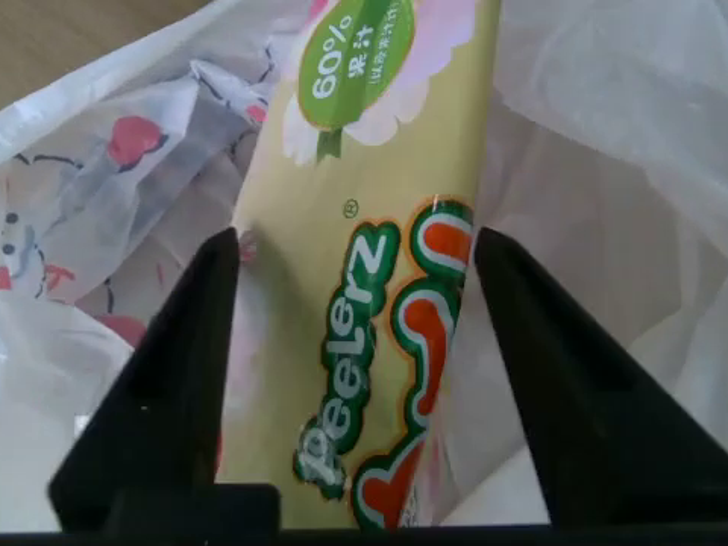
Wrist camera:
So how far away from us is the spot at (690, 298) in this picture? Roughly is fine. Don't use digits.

Nine inches.

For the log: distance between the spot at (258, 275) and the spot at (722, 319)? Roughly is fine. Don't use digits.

Eight inches.

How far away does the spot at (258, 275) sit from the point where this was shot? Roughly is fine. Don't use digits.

Five inches.

